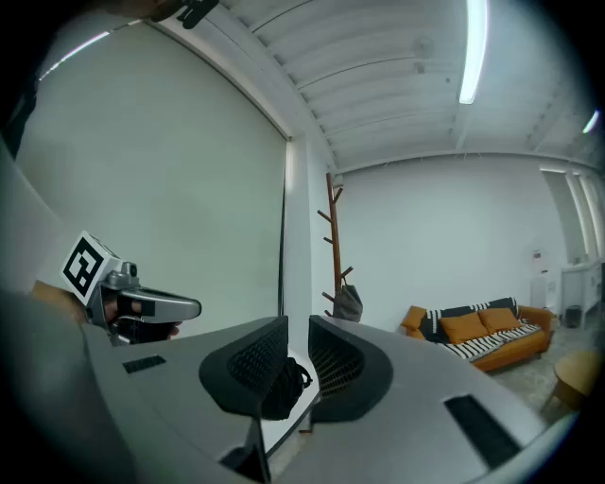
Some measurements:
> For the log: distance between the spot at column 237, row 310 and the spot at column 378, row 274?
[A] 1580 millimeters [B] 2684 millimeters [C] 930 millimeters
A
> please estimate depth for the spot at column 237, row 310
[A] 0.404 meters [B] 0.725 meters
B
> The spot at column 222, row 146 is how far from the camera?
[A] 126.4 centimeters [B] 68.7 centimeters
B
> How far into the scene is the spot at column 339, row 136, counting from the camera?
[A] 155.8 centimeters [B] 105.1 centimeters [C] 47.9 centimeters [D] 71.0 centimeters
A
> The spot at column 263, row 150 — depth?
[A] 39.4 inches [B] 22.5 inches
A
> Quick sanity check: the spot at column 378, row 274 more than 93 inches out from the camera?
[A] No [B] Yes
A
